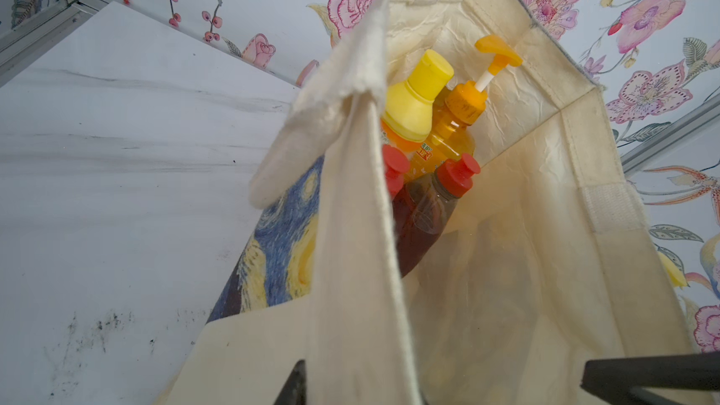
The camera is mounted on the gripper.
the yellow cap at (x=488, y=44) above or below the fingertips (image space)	above
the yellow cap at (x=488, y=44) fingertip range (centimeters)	24.0
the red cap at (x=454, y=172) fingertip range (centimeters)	17.3
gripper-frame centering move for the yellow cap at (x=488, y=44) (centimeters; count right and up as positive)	10.6, 10.1
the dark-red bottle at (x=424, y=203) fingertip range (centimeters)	16.6
